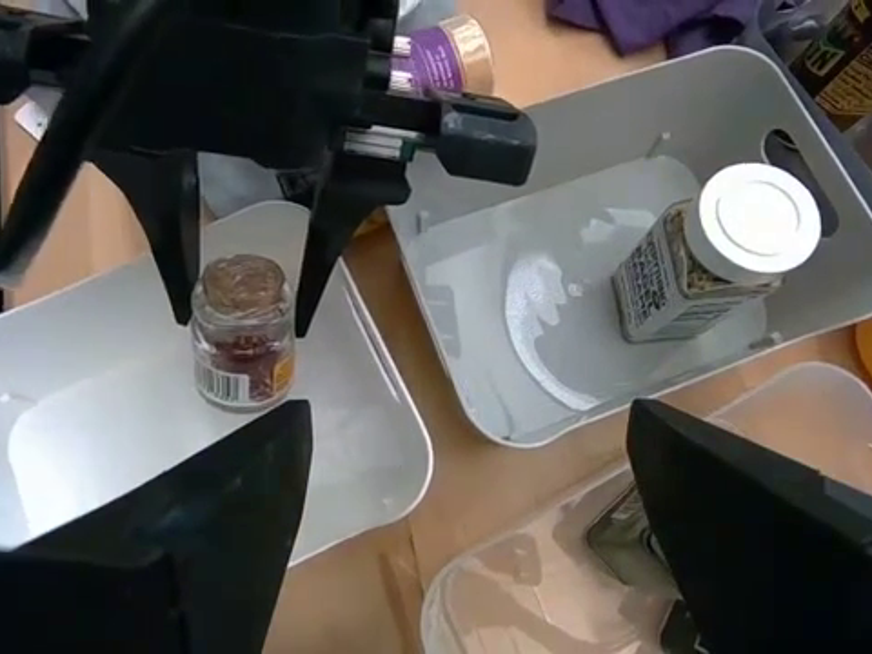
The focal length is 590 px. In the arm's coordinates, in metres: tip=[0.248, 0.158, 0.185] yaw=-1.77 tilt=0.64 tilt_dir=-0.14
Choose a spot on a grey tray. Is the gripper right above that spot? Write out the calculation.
Grey tray: pixel (834, 217)
Spot straight below the gripper: (458, 468)
Offset right in the picture ≈ 0.181 m
Offset up in the picture ≈ 0.114 m
Picture right, in the arm's axes = (cos(yaw), sin(yaw)) = (cos(-1.77), sin(-1.77)) = (-0.198, -0.980)
Picture up, in the arm's axes = (-sin(yaw), cos(yaw)) = (0.980, -0.198)
Move = offset right × picture right + offset up × picture up = 0.181 × (-0.198, -0.980) + 0.114 × (0.980, -0.198) = (0.076, -0.200) m
New position = tip + move = (0.248, 0.158) + (0.076, -0.200) = (0.324, -0.042) m
Distance to move = √(0.076² + (-0.200)²) = 0.214 m
Lined up (within 0.02 m)? 0.214 ≥ 0.02, so no
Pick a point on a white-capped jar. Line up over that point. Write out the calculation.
White-capped jar: pixel (698, 255)
Spot straight below the gripper: (458, 468)
Offset right in the picture ≈ 0.093 m
Offset up in the picture ≈ 0.076 m
Picture right, in the arm's axes = (cos(yaw), sin(yaw)) = (cos(-1.77), sin(-1.77)) = (-0.198, -0.980)
Picture up, in the arm's axes = (-sin(yaw), cos(yaw)) = (0.980, -0.198)
Move = offset right × picture right + offset up × picture up = 0.093 × (-0.198, -0.980) + 0.076 × (0.980, -0.198) = (0.056, -0.106) m
New position = tip + move = (0.248, 0.158) + (0.056, -0.106) = (0.304, 0.052) m
Distance to move = √(0.056² + (-0.106)²) = 0.120 m
Lined up before the move (within 0.02 m)? 0.120 ≥ 0.02, so no
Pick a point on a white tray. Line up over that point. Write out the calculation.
White tray: pixel (60, 436)
Spot straight below the gripper: (458, 468)
Offset right in the picture ≈ -0.201 m
Offset up in the picture ≈ 0.015 m
Picture right, in the arm's axes = (cos(yaw), sin(yaw)) = (cos(-1.77), sin(-1.77)) = (-0.198, -0.980)
Picture up, in the arm's axes = (-sin(yaw), cos(yaw)) = (0.980, -0.198)
Move = offset right × picture right + offset up × picture up = -0.201 × (-0.198, -0.980) + 0.015 × (0.980, -0.198) = (0.054, 0.194) m
New position = tip + move = (0.248, 0.158) + (0.054, 0.194) = (0.302, 0.352) m
Distance to move = √(0.054² + 0.194²) = 0.201 m
Lined up before the move (within 0.02 m)? 0.201 ≥ 0.02, so no
